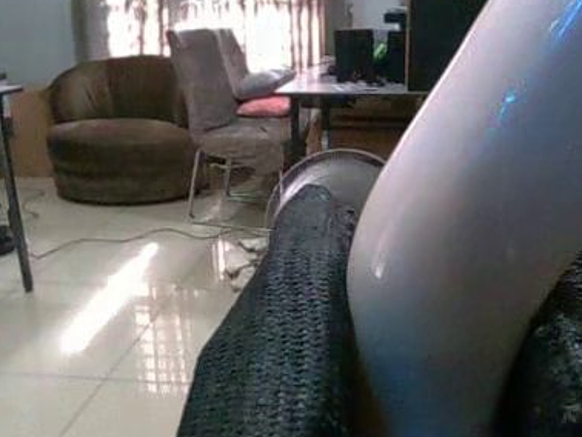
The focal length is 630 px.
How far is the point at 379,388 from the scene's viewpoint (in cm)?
7.2

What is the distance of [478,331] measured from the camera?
6.5 cm

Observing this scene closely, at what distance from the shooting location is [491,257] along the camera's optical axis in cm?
6.2

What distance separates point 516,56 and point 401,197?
0.020m

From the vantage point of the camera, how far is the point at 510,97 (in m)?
0.061

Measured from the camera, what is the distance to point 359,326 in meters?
0.073

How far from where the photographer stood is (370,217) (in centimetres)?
7.5

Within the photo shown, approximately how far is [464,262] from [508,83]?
0.062 feet

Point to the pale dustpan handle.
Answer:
[555, 114]

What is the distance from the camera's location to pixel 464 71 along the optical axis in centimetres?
6.8

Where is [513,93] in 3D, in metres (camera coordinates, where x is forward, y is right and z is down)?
(0.061, 0.023, -0.013)

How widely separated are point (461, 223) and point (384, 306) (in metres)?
0.013

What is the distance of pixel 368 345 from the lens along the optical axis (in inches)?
2.80

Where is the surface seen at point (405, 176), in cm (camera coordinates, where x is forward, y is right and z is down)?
(7.0, 1.3, -0.5)
